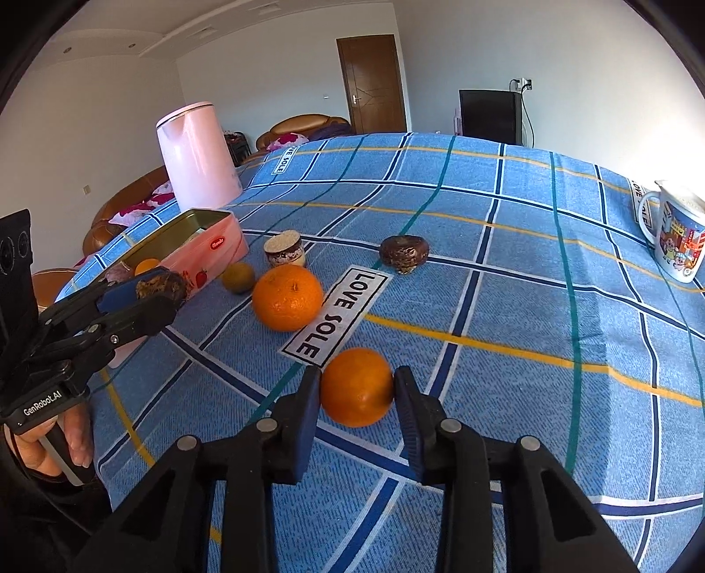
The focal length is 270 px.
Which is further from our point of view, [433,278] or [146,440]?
[433,278]

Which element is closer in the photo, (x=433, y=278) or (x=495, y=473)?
(x=495, y=473)

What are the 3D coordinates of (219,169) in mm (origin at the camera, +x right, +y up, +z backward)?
(-254, 250, -414)

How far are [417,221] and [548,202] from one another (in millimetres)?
184

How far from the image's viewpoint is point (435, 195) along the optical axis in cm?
31.2

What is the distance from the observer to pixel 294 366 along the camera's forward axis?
155 millimetres

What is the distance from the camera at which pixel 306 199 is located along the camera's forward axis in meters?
0.365

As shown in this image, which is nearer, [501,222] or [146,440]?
[146,440]

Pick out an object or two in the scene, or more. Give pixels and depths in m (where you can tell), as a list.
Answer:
- printed mug [674, 233]
- pink kettle [195, 156]: 0.369 m
- small orange [356, 386]: 0.105 m
- blue checked cloth [485, 221]: 0.250 m
- yellowish fruit [238, 276]: 0.209 m
- round layered cake [283, 249]: 0.208 m

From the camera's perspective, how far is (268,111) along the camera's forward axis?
3.253 meters

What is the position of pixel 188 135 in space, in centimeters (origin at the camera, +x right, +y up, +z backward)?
(-29.2, 29.4, -33.8)

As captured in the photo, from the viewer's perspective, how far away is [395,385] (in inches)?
4.30

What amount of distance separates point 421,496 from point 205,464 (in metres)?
0.086

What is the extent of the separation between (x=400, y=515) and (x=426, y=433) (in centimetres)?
5.0

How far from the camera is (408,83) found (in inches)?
119.08

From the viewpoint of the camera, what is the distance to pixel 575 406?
9.8 centimetres

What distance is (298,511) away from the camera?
93 millimetres

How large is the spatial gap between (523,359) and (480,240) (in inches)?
5.21
